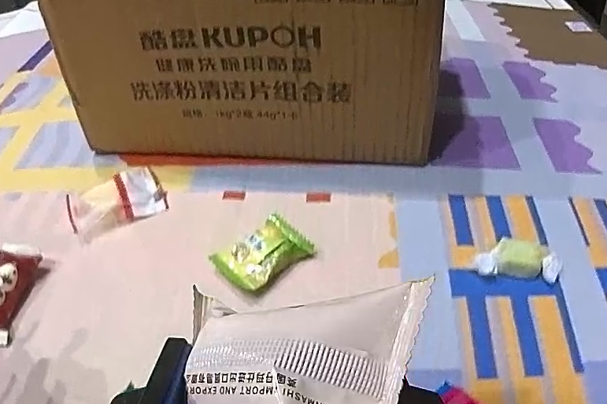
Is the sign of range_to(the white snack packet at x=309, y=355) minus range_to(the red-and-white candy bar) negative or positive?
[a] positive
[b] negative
b
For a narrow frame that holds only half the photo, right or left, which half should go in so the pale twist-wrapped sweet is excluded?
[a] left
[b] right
a
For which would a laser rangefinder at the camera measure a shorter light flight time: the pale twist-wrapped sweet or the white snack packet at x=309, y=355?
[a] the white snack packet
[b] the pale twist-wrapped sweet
a
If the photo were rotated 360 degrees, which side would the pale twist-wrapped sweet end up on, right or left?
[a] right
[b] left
a
